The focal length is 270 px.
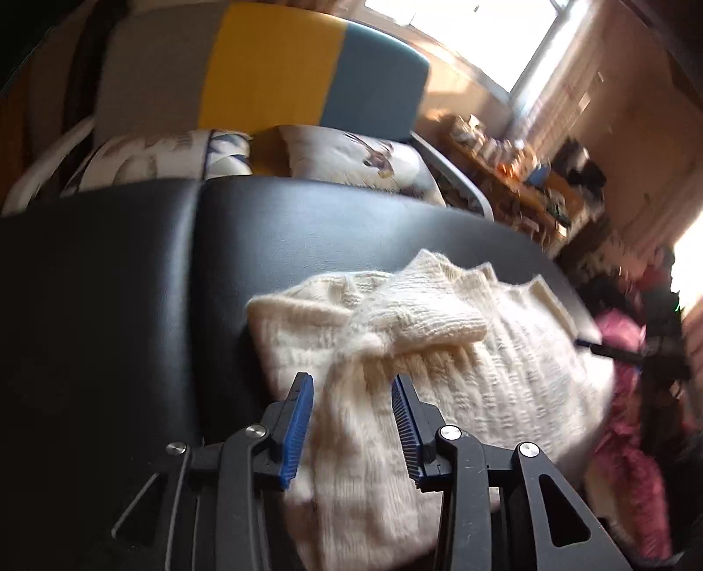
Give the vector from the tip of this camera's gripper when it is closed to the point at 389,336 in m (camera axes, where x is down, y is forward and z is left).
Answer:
(-0.016, 0.042, -0.025)

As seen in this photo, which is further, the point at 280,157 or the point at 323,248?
the point at 280,157

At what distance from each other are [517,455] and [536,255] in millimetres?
697

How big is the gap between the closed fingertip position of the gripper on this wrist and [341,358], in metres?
0.031

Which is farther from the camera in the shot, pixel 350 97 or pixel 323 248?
pixel 350 97

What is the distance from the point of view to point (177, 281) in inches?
7.77

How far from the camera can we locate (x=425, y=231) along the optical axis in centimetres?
39.1

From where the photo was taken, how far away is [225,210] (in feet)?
0.881

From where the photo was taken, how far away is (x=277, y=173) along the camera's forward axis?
0.690 metres

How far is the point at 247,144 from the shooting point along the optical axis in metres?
0.612

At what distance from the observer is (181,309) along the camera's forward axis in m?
0.185

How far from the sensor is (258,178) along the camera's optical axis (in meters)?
0.328

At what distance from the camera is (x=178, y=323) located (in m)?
0.177

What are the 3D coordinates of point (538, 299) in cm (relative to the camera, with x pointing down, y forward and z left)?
(-1.2, 35.8, -29.8)

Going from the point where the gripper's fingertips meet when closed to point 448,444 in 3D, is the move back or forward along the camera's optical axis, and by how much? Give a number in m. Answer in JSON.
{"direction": "back", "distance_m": 0.058}

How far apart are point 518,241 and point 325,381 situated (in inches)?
24.87

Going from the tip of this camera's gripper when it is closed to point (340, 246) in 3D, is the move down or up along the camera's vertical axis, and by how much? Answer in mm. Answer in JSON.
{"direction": "up", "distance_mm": 103}

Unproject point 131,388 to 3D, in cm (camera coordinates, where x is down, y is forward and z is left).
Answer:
(5.5, 13.4, 14.9)

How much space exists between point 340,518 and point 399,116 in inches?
41.84

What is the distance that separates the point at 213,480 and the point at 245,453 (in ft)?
0.051

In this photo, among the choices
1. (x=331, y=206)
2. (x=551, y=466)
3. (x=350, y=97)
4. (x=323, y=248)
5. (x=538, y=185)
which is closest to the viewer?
(x=551, y=466)

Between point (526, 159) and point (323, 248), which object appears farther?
point (526, 159)

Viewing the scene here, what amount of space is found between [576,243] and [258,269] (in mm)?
2838

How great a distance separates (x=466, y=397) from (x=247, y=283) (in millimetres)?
204

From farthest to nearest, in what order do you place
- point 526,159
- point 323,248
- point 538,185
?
point 538,185
point 526,159
point 323,248

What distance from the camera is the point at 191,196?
0.264 metres

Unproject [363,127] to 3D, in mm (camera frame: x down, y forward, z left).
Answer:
(-612, 777, -42)
